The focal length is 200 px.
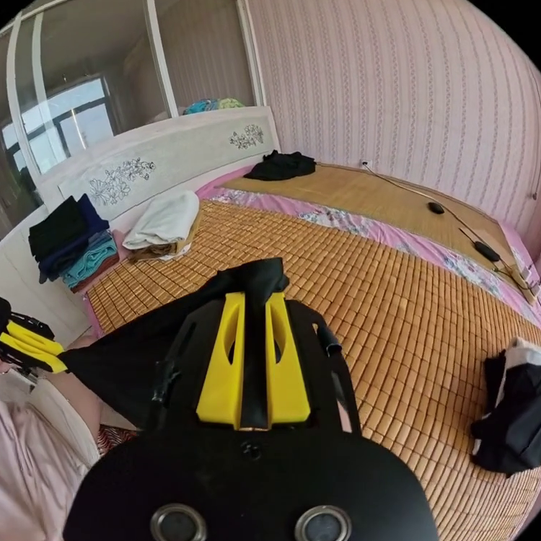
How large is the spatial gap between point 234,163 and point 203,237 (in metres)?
1.213

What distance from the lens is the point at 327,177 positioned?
168.2 cm

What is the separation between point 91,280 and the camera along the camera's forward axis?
77.9cm

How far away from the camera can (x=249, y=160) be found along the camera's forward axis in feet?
6.515

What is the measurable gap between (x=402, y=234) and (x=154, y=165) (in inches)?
66.99

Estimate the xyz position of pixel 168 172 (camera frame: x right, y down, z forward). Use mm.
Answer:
(-777, -795, 1372)

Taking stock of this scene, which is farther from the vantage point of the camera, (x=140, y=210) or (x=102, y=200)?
(x=140, y=210)

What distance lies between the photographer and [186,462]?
0.034 meters

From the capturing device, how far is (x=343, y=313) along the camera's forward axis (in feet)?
2.031

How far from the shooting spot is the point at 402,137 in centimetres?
148.9

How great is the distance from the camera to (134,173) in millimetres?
1173

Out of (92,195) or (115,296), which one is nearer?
(115,296)

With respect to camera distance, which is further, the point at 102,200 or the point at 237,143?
the point at 237,143

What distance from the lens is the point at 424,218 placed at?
1.091 metres

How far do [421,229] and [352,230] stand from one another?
0.460 meters

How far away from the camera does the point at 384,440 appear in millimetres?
324

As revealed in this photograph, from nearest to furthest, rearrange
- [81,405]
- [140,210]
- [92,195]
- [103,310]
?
1. [81,405]
2. [103,310]
3. [92,195]
4. [140,210]

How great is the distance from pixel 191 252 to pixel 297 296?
1.850 ft

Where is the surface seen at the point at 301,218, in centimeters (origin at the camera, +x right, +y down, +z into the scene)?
(17.0, -28.3, 109.9)

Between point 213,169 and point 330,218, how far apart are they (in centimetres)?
120.5

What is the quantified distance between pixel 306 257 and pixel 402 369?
21.50 inches

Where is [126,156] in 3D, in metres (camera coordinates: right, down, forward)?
(-0.981, -0.839, 1.085)

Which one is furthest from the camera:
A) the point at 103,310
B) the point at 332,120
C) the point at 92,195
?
the point at 332,120
